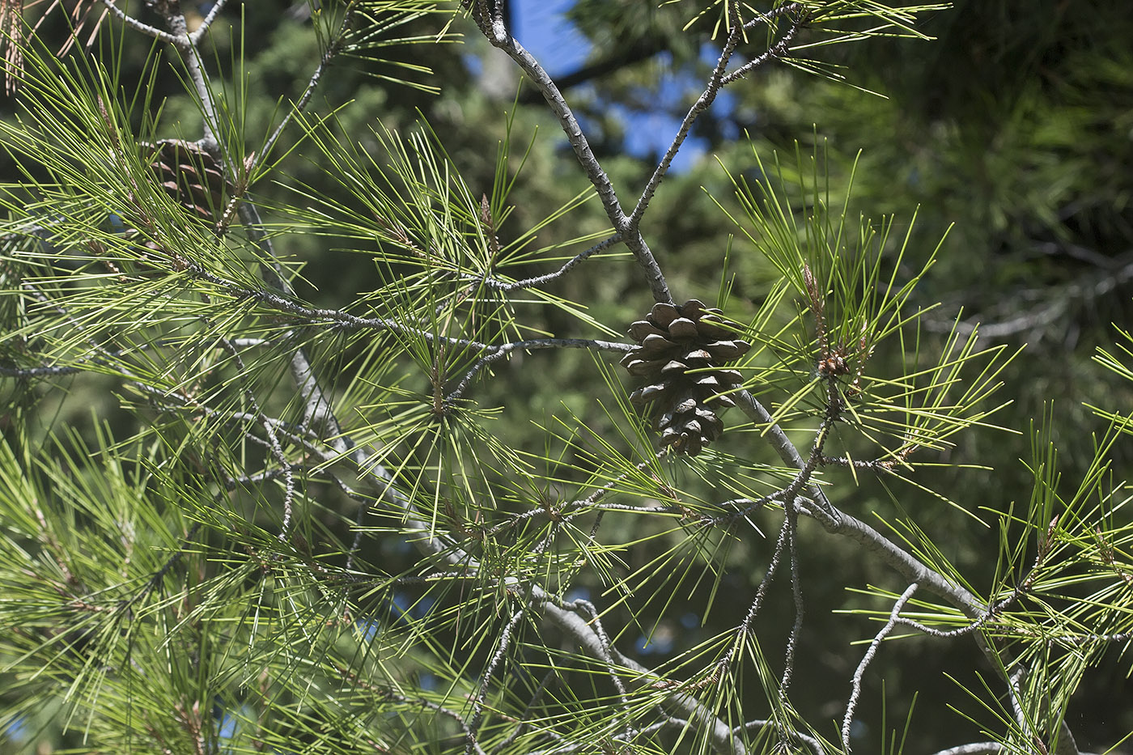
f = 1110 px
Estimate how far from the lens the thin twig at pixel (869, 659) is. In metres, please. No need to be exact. approx. 0.64 m
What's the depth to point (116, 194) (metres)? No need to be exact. approx. 0.63 m
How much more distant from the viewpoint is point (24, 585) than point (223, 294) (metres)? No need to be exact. approx. 0.22 m
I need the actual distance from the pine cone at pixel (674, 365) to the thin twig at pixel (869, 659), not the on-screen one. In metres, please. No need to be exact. approx. 0.21 m
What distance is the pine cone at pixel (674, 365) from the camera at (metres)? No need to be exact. approx. 0.60 m
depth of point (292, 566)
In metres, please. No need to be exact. approx. 0.72 m
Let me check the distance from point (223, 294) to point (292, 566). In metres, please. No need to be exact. approx. 0.19 m
